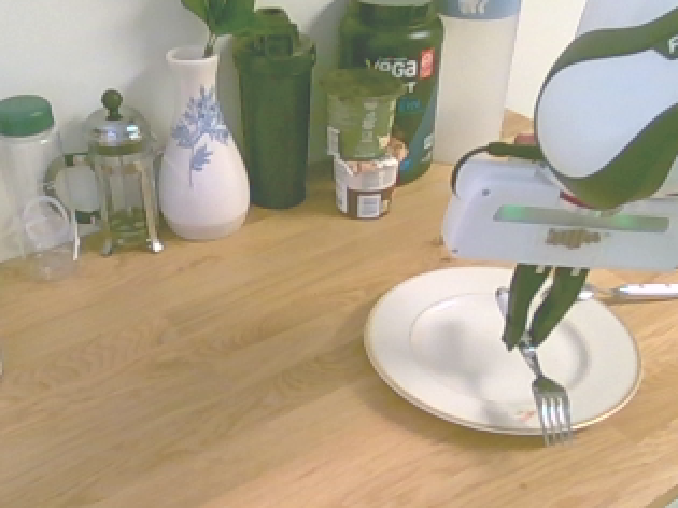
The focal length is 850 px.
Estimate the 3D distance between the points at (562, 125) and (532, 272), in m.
0.23
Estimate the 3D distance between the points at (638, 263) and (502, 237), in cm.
11.4
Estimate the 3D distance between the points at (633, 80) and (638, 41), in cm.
2.0
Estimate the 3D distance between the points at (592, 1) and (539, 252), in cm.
19.1
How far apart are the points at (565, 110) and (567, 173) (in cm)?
3.5
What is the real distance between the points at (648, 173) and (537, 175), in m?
0.18
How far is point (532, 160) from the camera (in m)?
0.63
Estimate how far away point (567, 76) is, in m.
0.47
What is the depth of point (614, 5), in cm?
53.7
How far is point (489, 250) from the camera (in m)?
0.67
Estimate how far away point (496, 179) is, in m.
0.63
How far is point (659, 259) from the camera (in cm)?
67.0
